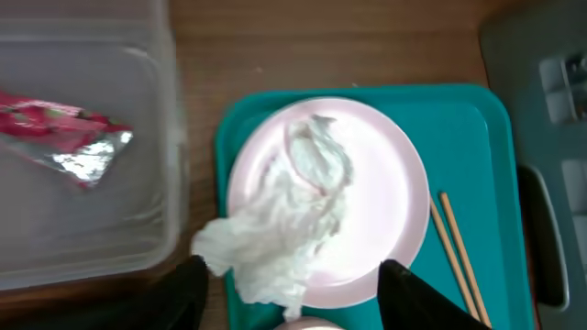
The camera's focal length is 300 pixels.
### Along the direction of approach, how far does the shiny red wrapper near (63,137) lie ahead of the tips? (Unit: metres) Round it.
0.14 metres

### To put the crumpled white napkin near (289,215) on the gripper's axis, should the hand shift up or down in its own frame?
down

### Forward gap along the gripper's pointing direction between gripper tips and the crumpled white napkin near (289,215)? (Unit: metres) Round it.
0.15 metres

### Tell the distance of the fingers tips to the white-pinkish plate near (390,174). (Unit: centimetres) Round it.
22 centimetres

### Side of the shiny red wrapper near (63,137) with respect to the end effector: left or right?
left

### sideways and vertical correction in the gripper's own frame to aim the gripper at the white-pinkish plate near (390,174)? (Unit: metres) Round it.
right: 0.09 metres / down: 0.06 metres

